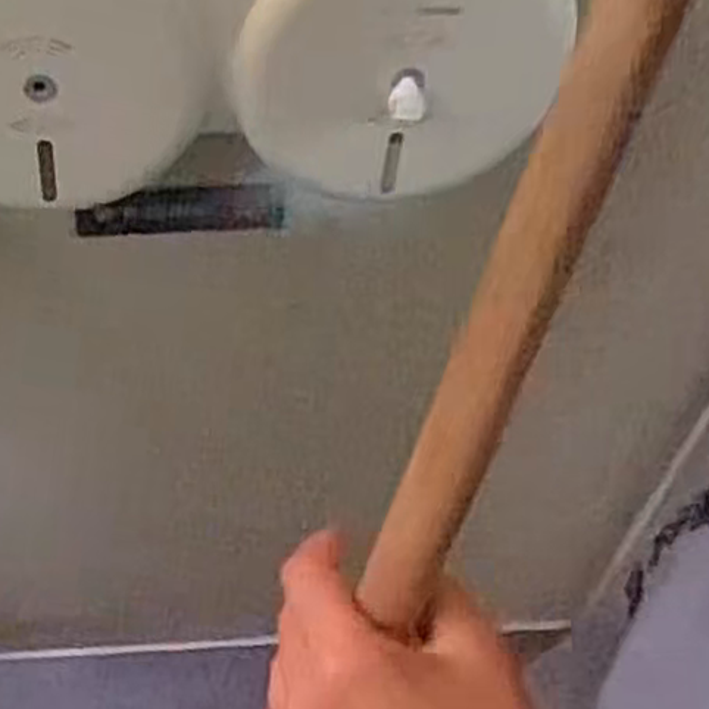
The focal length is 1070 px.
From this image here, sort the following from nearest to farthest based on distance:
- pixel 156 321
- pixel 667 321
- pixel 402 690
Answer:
pixel 402 690
pixel 156 321
pixel 667 321

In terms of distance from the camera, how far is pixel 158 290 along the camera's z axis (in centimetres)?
83.8

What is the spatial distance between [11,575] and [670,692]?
917 mm

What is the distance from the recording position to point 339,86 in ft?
1.86

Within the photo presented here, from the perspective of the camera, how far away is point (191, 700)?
121.6 cm

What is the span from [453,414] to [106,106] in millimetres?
314

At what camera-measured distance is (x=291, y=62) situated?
0.55m

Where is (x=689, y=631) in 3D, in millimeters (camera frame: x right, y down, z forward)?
(98, 82, 337)

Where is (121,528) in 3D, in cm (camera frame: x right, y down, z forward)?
(-24.6, 18.3, 110.3)

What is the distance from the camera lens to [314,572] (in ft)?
1.18

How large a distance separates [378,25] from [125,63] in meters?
0.13

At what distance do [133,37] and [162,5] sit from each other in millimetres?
23

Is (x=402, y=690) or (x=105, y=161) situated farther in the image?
(x=105, y=161)

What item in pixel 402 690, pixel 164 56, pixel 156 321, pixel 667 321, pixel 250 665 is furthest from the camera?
pixel 250 665

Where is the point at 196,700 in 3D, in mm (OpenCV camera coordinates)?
(-183, 397, 1217)

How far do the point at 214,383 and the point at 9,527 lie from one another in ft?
0.99

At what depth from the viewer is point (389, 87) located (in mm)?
575

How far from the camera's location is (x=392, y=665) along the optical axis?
327 mm

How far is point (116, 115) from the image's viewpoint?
1.799 feet

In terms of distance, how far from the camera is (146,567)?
1.14 meters

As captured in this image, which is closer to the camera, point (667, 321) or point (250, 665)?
point (667, 321)

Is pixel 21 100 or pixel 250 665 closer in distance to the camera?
pixel 21 100

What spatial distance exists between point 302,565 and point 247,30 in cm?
28.6
